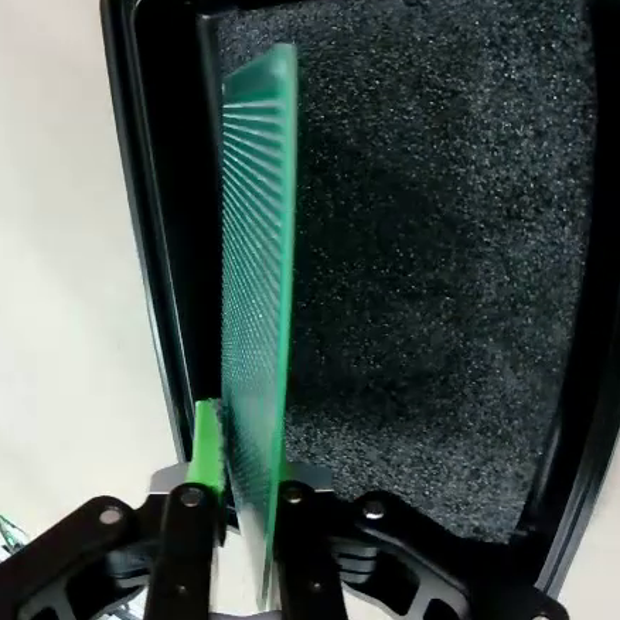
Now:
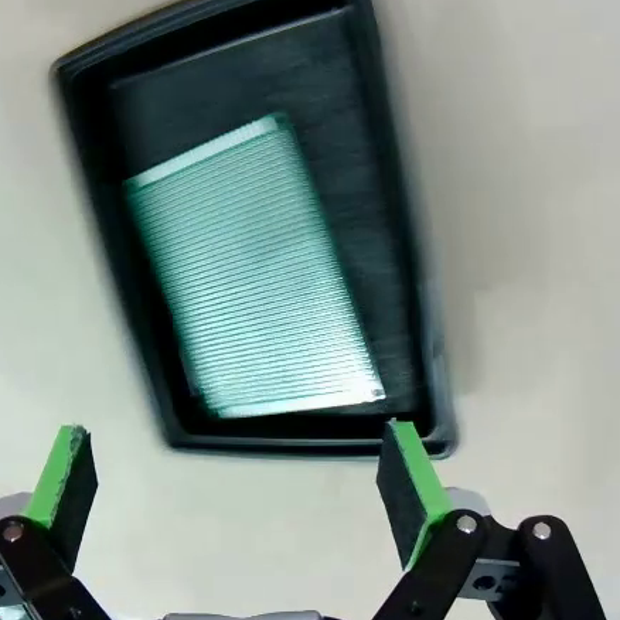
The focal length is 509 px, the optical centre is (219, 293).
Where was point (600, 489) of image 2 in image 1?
out of view
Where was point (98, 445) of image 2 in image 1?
[135, 454]
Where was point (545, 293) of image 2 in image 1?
out of view
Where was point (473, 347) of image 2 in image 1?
out of view
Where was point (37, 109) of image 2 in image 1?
[90, 38]
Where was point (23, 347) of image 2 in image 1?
[57, 329]
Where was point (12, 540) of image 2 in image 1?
on the gripper
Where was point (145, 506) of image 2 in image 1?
hidden
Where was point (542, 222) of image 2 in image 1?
out of view
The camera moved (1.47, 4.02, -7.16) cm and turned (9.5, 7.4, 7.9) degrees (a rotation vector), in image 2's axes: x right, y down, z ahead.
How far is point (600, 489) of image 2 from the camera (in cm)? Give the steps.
Same point in image 1: out of view, so can't triangulate
Estimated depth ~ 18.0 cm
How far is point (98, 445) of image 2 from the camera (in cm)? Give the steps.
Same point in image 1: (135, 454)
Lens distortion: too large to triangulate
Estimated depth ~ 31.1 cm
